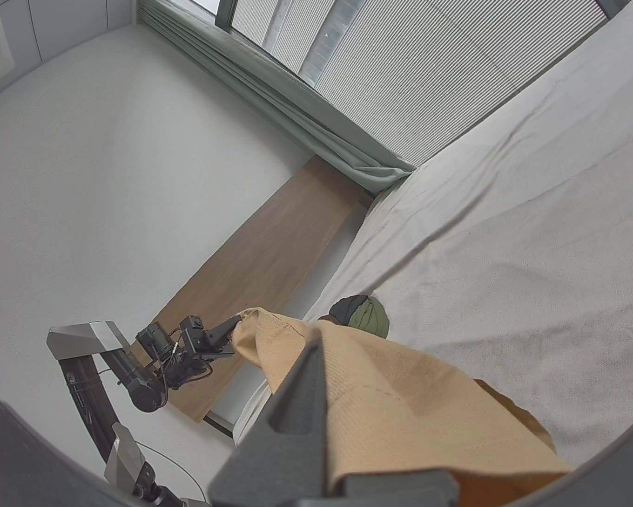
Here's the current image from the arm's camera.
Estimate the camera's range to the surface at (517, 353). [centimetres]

24.6 cm

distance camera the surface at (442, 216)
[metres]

0.634 m

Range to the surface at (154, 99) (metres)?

1.148 m

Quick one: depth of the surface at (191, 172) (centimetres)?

114.7 cm

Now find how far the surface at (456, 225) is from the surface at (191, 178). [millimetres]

1214 mm

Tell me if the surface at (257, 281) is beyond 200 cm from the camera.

no

